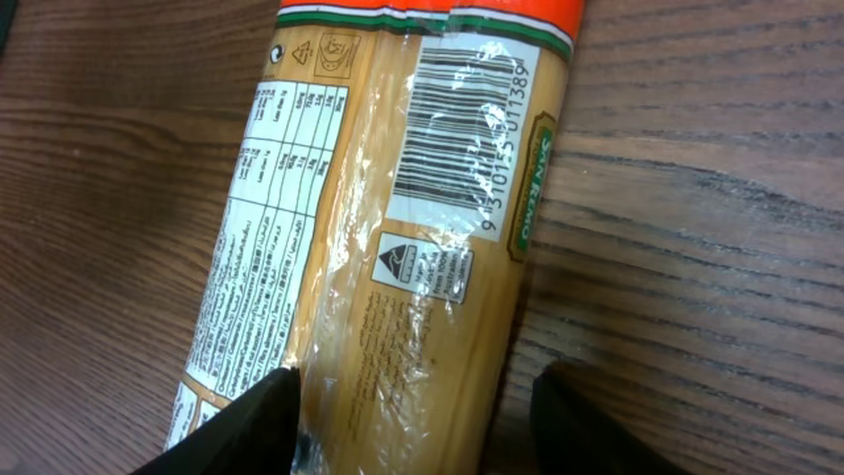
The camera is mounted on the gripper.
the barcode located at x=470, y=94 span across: 0.025 metres
